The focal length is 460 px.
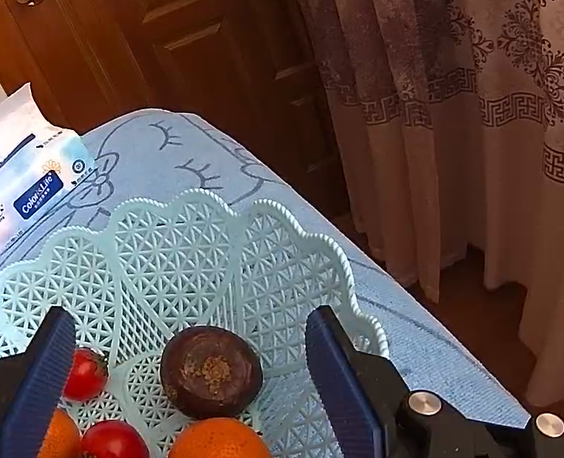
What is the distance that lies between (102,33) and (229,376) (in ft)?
3.356

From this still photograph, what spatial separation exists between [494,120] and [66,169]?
26.07 inches

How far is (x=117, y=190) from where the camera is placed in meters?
0.352

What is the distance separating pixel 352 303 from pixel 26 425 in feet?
0.358

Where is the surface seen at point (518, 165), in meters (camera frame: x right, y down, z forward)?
(0.438, -0.106, 0.744)

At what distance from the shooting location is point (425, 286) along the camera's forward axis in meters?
0.971

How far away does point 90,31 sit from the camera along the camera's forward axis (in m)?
0.944

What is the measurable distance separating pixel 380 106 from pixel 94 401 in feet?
2.274

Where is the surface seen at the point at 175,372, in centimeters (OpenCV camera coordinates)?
(-4.1, 5.8, 17.4)

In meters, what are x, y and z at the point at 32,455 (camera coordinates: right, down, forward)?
(-0.049, 0.048, 0.075)

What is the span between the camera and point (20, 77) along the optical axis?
0.965 metres

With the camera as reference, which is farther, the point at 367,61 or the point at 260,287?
the point at 367,61

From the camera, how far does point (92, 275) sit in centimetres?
23.0

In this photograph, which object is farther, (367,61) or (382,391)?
(367,61)

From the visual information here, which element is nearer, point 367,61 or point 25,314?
point 25,314

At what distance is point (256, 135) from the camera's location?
1.188 metres

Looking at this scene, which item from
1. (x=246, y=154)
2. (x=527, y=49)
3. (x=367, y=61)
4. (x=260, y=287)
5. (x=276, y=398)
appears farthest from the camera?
(x=367, y=61)

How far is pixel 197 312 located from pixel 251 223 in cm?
5.6

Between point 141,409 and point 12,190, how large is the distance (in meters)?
0.240

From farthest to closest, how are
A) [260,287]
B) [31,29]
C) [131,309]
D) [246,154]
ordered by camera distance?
1. [31,29]
2. [246,154]
3. [131,309]
4. [260,287]

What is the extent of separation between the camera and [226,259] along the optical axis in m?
0.214

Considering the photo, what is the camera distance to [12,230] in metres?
0.338

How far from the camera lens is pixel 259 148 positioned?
1.211m
